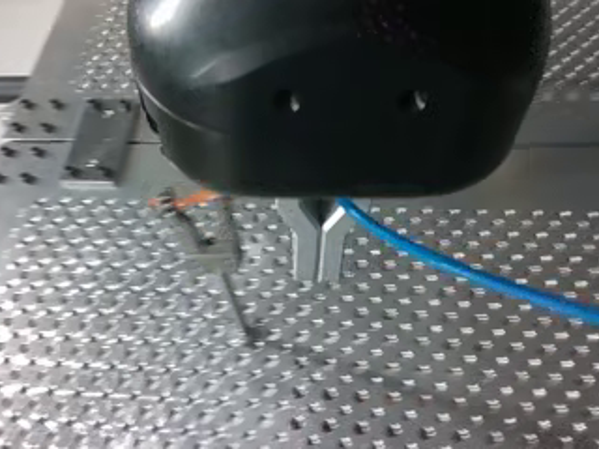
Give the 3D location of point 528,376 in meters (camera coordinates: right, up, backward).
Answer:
(0.147, -0.098, -0.370)

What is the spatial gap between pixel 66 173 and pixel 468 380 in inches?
14.20

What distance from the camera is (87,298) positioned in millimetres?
423

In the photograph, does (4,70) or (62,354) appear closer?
(62,354)

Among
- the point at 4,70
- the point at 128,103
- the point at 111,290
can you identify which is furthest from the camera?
the point at 4,70

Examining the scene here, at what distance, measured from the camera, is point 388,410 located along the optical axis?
36.2cm

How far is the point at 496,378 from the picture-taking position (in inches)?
14.57

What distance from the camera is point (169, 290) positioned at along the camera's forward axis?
0.423 meters

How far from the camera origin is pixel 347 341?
1.281ft

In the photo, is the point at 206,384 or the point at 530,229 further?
the point at 530,229

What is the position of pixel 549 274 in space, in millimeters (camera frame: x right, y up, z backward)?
(176, -35, -410)

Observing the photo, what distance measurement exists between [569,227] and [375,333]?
0.553ft

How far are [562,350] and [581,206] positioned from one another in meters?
0.122

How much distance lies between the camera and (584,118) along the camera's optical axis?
1.605 feet

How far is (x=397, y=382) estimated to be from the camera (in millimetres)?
373

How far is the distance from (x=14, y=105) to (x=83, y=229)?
0.193 metres

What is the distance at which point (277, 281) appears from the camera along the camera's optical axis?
1.381ft

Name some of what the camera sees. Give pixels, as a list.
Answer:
- blue cable [491, 281]
- orange-tipped clip [193, 219]
